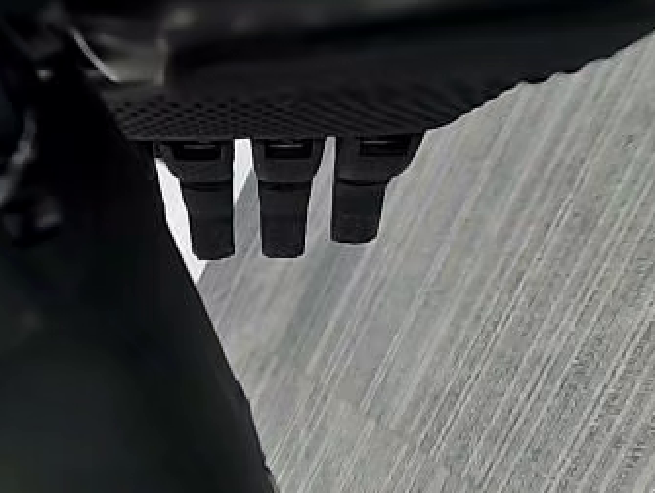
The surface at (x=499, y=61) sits 6.3 centimetres from the camera.
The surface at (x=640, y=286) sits 65.9 centimetres from the camera.
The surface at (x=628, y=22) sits 6.0 centimetres from the camera.
